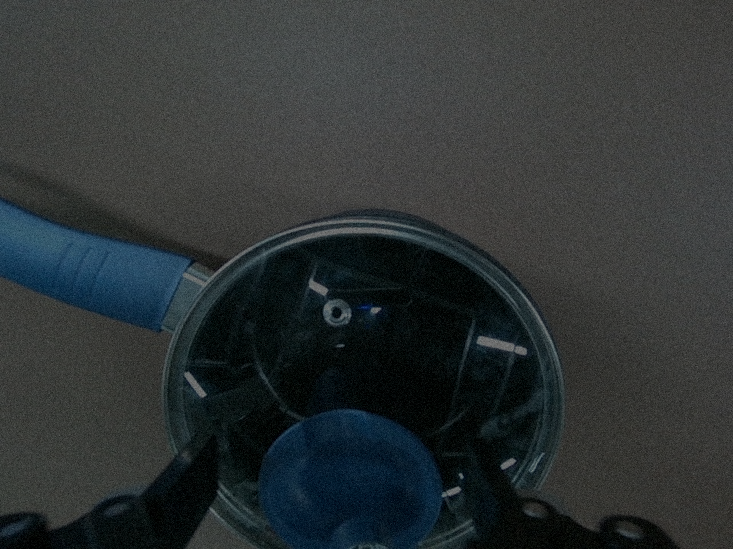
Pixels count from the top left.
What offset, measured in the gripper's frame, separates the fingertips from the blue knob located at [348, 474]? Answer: 0.3 centimeters right, 0.2 centimeters down and 1.6 centimeters back to reach the blue knob located at [348, 474].
